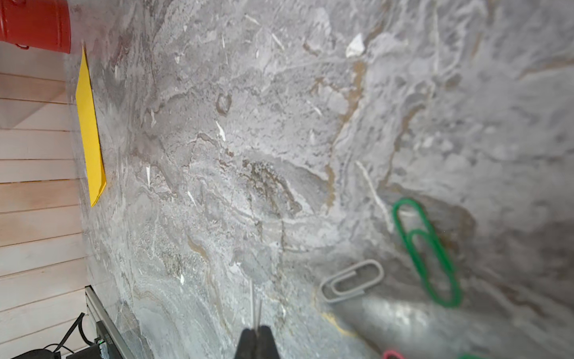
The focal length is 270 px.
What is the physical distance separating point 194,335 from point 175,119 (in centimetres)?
15.3

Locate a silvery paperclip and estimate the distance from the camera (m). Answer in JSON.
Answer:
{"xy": [257, 311], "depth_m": 0.136}

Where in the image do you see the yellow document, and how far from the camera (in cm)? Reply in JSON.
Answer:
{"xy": [90, 129], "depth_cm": 41.8}

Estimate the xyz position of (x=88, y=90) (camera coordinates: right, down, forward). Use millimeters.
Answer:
(-321, -134, 399)

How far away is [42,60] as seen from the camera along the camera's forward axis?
587mm

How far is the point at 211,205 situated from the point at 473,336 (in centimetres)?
13.3

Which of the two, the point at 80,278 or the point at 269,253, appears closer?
the point at 269,253

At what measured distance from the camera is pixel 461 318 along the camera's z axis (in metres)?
0.07

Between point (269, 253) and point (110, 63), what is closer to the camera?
point (269, 253)

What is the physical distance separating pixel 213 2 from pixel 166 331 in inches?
9.97

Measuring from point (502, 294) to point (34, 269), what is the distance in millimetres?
855

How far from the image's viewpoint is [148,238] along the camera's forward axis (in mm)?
252

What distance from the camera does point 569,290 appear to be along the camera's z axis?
6.2cm

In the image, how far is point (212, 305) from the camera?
0.17m

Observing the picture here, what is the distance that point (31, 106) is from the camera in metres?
0.57

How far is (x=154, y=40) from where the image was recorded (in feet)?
0.68

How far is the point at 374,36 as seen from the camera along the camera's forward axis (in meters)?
0.09

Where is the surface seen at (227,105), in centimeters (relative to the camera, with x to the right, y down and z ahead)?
(-3.3, -3.7, 14.3)

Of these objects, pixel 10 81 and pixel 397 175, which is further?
pixel 10 81
